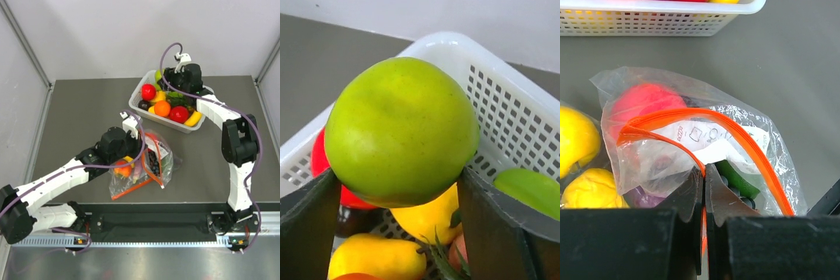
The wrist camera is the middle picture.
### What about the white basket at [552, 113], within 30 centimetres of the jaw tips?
Yep.

